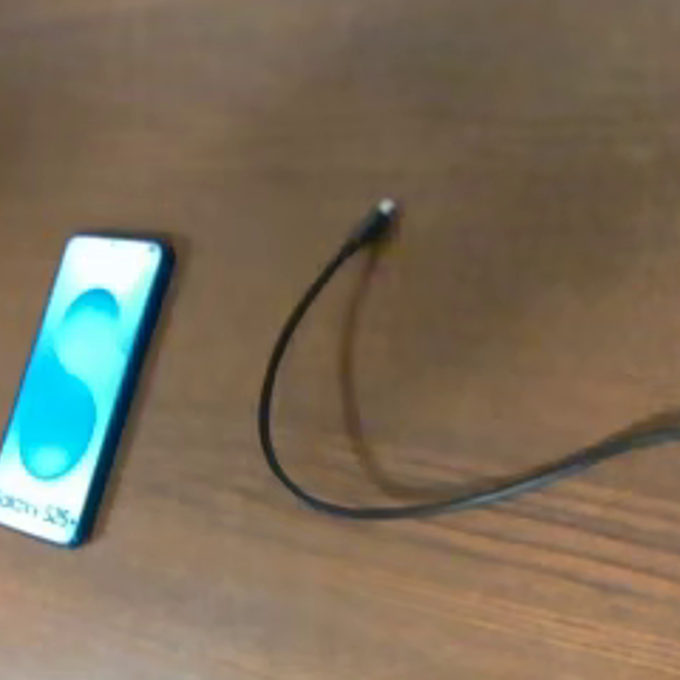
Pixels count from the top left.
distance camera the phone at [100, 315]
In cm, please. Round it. 47 cm
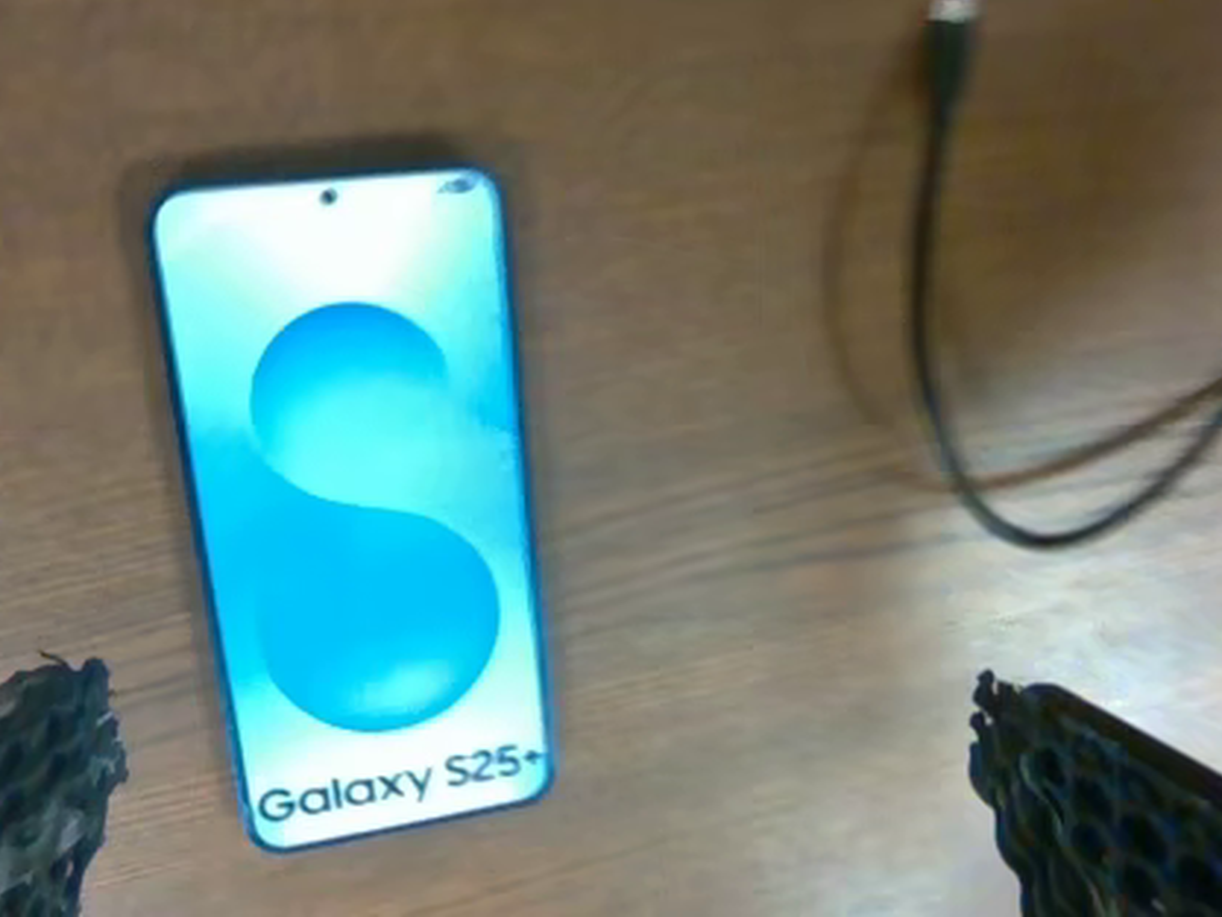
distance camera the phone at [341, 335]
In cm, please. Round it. 21 cm
